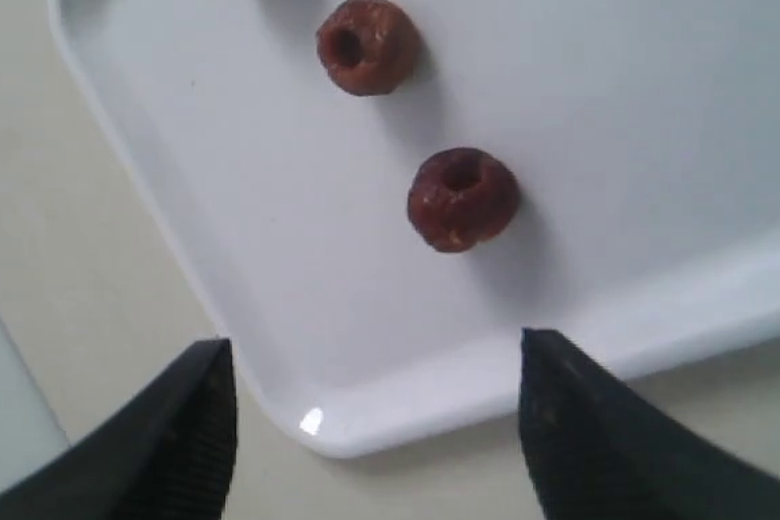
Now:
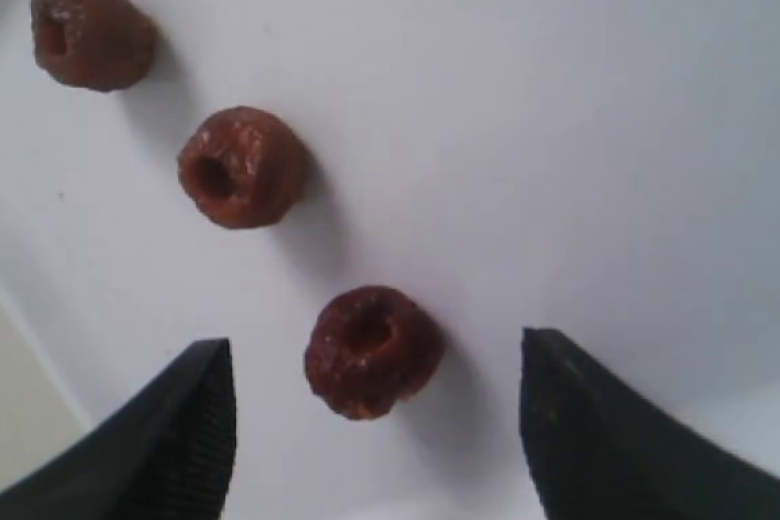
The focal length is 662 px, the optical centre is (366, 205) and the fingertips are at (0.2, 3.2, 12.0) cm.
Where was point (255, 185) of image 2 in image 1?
[382, 52]
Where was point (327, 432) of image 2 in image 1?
[411, 267]
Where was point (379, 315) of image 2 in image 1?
[472, 166]
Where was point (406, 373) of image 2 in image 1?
[489, 217]
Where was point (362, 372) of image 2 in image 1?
[457, 203]
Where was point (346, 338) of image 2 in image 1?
[443, 180]
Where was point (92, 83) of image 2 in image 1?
out of view
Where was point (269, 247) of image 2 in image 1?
[378, 118]
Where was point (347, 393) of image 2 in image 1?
[441, 223]
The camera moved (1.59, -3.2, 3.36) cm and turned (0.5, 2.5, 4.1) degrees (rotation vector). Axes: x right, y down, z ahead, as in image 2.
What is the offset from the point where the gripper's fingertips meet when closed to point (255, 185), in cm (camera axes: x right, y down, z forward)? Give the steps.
Same point in image 1: (382, 52)
Lens distortion: small
Without the rotation = (382, 52) rotated by (-0.5, -2.5, -4.1) degrees = (342, 58)
Parallax in y = 58 − 185 = -127 px
Pixels from centre = 58 − 205 = -147 px
Depth = (focal length × move down − pixels from centre × move ahead) / parallax = (662 × (-3.2) − (-147) × 3.36) / (-127) = (-2118.4 − (-493.92)) / (-127) = -1624.48 / (-127) = 12.8 cm
Right of the camera = (x − centre x) × depth / focal length = (255 − 366) × 12.8 / 662 = -2.1 cm
Down from the camera = (y − centre y) × depth / focal length = (185 − 205) × 12.8 / 662 = -0.4 cm
From the fingertips = (right, down, depth) − fingertips = (-2.1, -0.4, 12.8) − (0.2, 3.2, 12.0) = (-2.3, -3.6, 0.8) cm
Between the fingers? no
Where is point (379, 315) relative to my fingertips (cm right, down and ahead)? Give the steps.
Same point in image 1: (472, 166)
Lens distortion: small
Without the rotation = (472, 166) rotated by (-0.5, -2.5, -4.1) degrees = (440, 166)
Parallax in y = 166 − 315 = -149 px
Pixels from centre = 166 − 205 = -39 px
Depth = (focal length × move down − pixels from centre × move ahead) / parallax = (662 × (-3.2) − (-39) × 3.36) / (-149) = (-2118.4 − (-131.04)) / (-149) = -1987.36 / (-149) = 13.3 cm
Right of the camera = (x − centre x) × depth / focal length = (379 − 366) × 13.3 / 662 = 0.3 cm
Down from the camera = (y − centre y) × depth / focal length = (315 − 205) × 13.3 / 662 = 2.2 cm
From the fingertips = (right, down, depth) − fingertips = (0.3, 2.2, 13.3) − (0.2, 3.2, 12.0) = (0.1, -1.0, 1.3) cm
Between the fingers? no
